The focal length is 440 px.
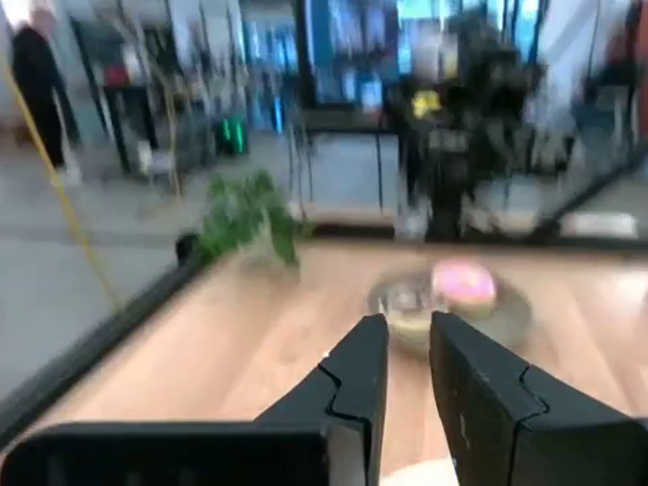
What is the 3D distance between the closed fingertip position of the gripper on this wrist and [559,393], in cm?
4.9

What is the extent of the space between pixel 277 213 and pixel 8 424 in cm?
39.9

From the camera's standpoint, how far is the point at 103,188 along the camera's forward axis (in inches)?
169.25

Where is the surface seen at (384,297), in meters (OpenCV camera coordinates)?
(0.077, 0.069, 0.547)

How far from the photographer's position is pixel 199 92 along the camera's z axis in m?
4.346

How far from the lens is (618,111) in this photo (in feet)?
10.317

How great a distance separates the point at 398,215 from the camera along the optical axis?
2.673 ft

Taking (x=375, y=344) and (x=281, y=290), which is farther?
(x=281, y=290)

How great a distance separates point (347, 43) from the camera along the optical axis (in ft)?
4.210

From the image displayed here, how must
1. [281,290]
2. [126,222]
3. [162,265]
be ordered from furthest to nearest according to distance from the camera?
[126,222], [162,265], [281,290]

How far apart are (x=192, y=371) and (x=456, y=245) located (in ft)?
1.489

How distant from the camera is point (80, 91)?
423.1 cm

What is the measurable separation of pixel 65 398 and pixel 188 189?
3897 millimetres

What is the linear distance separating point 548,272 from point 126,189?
13.900ft

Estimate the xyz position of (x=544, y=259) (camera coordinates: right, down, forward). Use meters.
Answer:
(0.346, 0.026, 0.655)

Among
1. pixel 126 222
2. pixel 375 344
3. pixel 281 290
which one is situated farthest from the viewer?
pixel 126 222

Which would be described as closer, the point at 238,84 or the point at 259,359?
the point at 259,359

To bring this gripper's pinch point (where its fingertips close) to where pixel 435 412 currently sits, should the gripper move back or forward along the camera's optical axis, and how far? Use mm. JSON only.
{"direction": "forward", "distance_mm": 282}

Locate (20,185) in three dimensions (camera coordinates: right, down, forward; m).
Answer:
(-2.873, -0.545, 4.414)

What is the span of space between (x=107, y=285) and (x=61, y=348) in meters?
0.550

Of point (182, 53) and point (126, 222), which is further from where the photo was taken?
point (182, 53)

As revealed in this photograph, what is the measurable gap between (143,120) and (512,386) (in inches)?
184.86

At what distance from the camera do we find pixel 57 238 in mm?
3146

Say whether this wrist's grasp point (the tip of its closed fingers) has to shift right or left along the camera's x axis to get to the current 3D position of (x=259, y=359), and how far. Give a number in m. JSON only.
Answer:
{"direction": "left", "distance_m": 0.089}

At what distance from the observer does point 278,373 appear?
45.7 cm

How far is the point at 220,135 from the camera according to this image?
4516mm

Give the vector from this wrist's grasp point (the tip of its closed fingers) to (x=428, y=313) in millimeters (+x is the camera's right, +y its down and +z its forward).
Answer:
(98, 60, 376)
